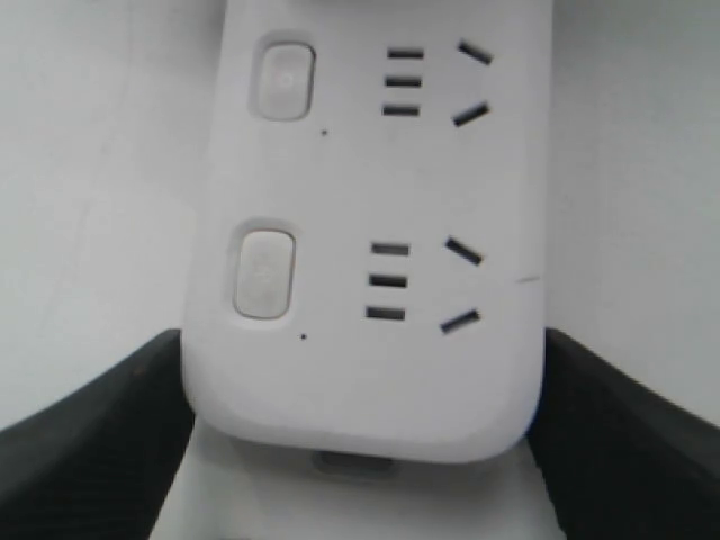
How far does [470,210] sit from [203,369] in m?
0.060

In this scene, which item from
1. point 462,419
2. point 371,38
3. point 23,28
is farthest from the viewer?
point 23,28

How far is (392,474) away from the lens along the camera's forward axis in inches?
5.03

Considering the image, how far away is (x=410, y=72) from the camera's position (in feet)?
0.382

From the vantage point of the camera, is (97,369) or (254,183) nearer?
(254,183)

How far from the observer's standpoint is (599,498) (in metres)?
0.092

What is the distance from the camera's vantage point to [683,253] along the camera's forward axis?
132 millimetres

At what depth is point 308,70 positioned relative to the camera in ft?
0.390

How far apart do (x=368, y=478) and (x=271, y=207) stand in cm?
6.7

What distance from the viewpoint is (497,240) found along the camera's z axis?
4.17 inches

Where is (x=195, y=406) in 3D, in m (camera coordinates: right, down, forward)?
(-0.031, 0.031, 0.107)

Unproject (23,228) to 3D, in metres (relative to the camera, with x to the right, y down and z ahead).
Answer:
(-0.090, -0.004, 0.150)

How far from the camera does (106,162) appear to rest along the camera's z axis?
0.152m

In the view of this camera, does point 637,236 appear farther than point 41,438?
Yes

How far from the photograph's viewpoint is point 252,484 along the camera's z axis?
131mm

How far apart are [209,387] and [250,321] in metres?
0.014

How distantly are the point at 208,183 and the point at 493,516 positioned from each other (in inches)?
3.78
